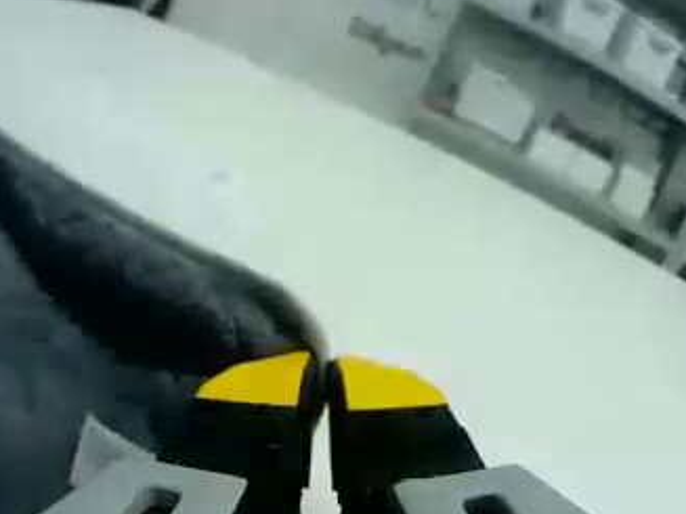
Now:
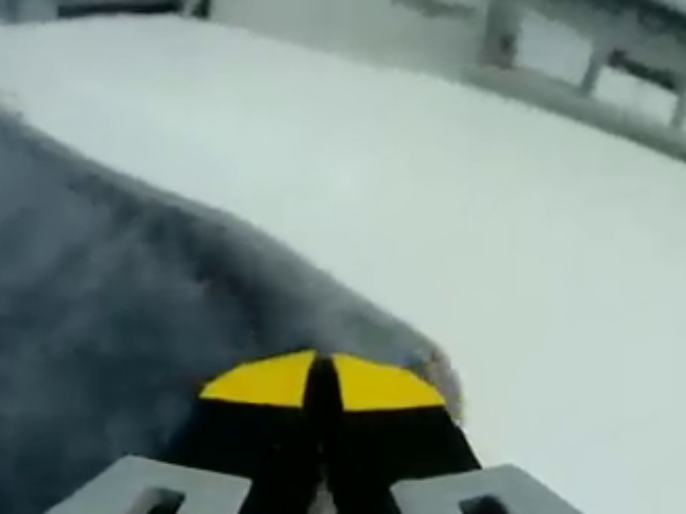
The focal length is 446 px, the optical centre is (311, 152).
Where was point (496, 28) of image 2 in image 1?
[443, 74]
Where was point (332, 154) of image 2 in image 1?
[242, 173]
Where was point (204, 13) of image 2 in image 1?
[162, 10]
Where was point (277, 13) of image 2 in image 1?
[235, 22]
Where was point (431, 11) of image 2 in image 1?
[383, 48]
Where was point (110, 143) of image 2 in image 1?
[42, 128]
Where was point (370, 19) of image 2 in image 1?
[323, 45]
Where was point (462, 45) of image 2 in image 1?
[407, 85]
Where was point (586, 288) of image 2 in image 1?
[453, 334]
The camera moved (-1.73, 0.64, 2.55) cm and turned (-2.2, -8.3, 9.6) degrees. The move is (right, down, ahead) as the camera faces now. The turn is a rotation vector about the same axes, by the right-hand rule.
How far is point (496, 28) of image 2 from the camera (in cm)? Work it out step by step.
Match in image 1: (443, 74)
Lens distortion: too large to triangulate
Depth ≈ 214.4 cm
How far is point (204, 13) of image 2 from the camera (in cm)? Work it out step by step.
Match in image 1: (162, 10)
Lens distortion: too large to triangulate
Depth ≈ 277.3 cm
